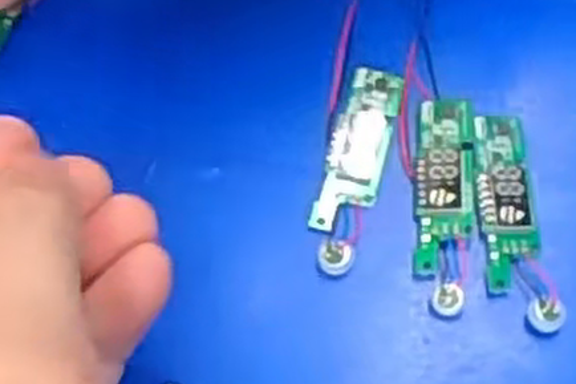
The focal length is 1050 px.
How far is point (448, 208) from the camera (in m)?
0.233
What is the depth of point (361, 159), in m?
0.237
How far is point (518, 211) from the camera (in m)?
0.232
